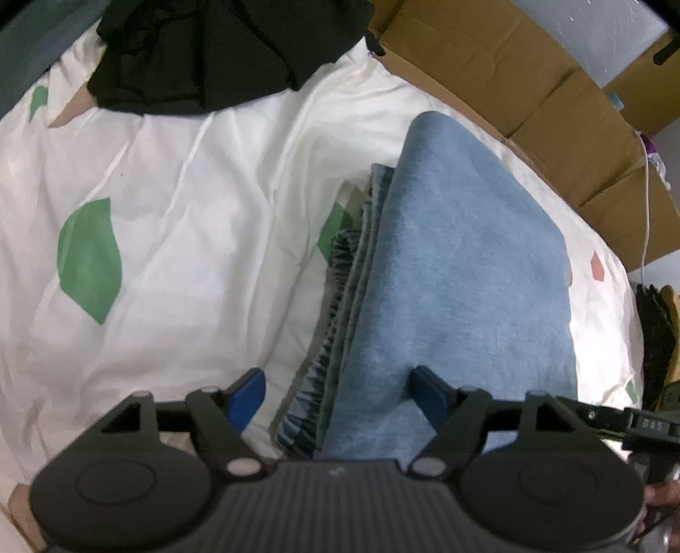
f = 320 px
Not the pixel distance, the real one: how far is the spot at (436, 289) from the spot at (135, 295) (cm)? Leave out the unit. 16.5
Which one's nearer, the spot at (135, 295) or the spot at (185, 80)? spot at (135, 295)
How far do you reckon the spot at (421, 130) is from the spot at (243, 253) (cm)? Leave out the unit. 14.6
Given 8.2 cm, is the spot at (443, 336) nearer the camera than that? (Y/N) N.
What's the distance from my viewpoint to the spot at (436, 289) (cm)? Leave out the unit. 16.7
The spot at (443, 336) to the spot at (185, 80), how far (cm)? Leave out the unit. 26.1
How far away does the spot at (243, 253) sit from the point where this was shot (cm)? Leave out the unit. 18.4
